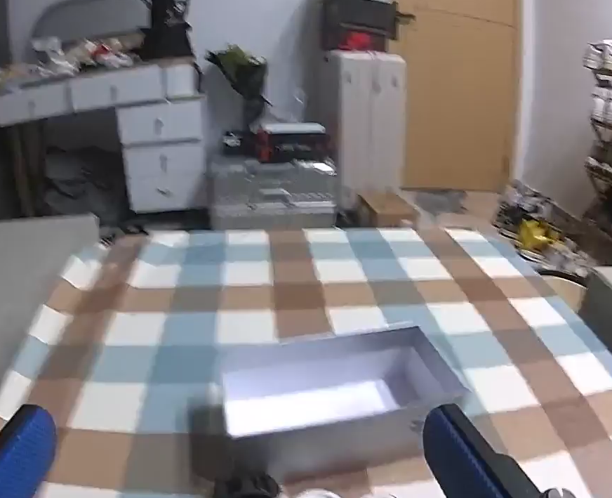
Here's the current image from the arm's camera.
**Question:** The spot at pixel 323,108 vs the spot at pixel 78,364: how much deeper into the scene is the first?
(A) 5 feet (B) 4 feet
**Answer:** A

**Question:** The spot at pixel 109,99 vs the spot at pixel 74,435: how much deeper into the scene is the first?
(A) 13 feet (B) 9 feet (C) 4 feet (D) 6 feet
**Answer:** C

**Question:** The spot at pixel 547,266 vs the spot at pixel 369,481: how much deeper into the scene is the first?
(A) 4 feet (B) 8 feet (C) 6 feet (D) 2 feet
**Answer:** A

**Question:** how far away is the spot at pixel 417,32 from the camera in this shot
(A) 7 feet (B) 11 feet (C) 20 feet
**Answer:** A

